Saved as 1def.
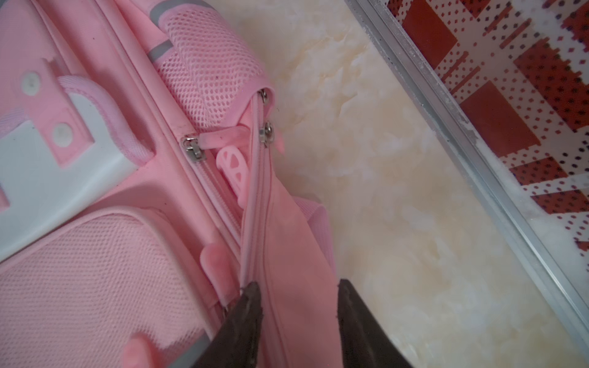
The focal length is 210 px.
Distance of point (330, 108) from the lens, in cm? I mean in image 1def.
18.8

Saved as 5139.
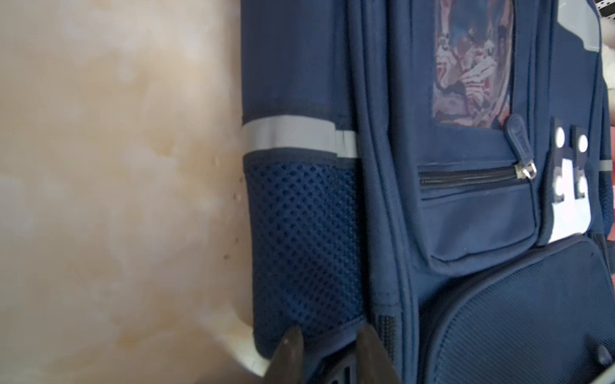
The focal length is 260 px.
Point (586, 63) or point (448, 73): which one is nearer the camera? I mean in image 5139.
point (448, 73)

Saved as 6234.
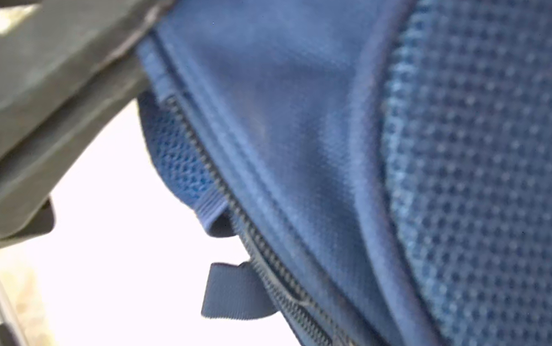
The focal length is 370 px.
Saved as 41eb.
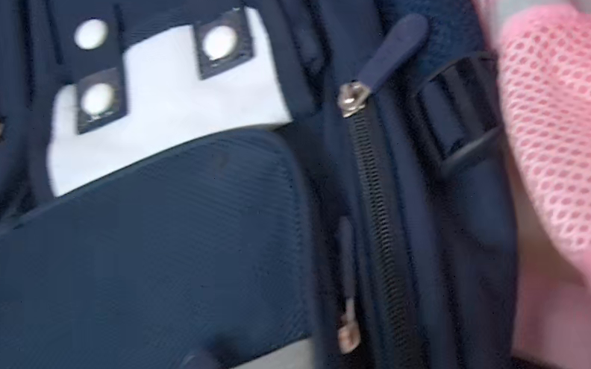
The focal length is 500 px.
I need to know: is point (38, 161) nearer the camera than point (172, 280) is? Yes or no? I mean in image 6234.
Yes

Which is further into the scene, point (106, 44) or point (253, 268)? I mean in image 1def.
point (106, 44)

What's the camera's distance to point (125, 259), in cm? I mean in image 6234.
28.0

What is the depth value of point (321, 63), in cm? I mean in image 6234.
5.9

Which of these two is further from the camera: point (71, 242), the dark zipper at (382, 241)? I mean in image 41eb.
point (71, 242)

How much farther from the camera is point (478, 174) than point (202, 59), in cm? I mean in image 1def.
6.6

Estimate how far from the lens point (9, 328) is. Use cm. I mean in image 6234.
36.9

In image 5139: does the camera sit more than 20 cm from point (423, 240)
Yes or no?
No

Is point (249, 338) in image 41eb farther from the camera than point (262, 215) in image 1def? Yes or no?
Yes

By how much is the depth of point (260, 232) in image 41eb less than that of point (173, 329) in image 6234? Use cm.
6.7

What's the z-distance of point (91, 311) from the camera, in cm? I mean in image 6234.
29.4

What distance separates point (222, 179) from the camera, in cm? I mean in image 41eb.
19.1

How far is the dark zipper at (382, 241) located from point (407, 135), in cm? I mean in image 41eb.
3.7

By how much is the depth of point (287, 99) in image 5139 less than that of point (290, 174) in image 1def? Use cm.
8.0

